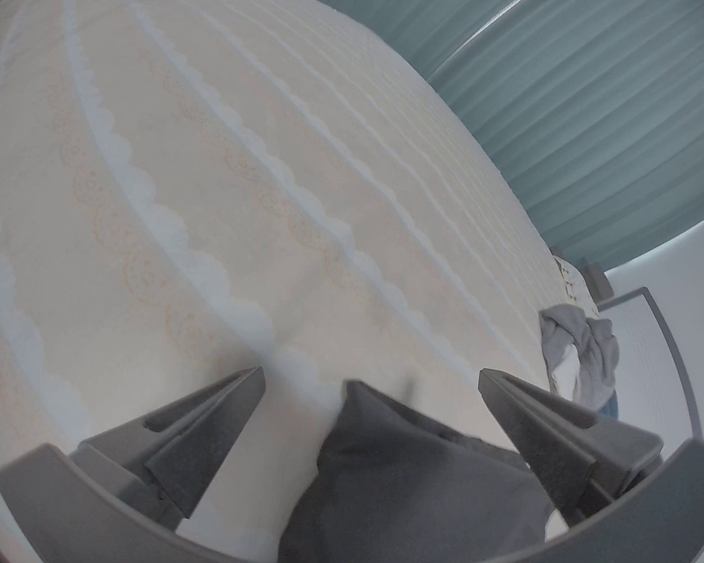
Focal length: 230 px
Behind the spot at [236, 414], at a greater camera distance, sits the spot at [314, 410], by 25 mm.
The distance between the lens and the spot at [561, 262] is 959 mm.
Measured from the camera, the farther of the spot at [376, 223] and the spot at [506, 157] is the spot at [506, 157].
